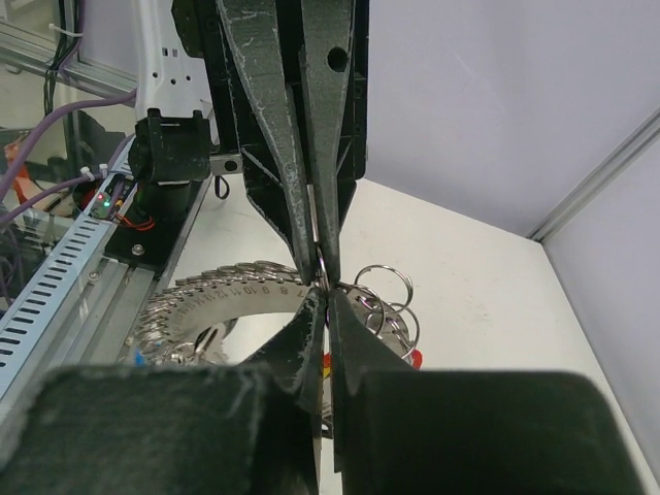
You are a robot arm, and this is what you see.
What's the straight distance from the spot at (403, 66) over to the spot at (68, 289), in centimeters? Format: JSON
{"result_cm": 60.2}
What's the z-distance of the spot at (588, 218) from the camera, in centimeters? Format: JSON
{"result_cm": 82.6}
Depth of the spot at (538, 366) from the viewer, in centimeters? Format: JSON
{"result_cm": 61.7}
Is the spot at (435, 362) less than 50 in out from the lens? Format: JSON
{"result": true}
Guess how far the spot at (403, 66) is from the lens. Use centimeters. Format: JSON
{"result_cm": 68.8}
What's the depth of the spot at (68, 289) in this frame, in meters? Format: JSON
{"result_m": 0.423}
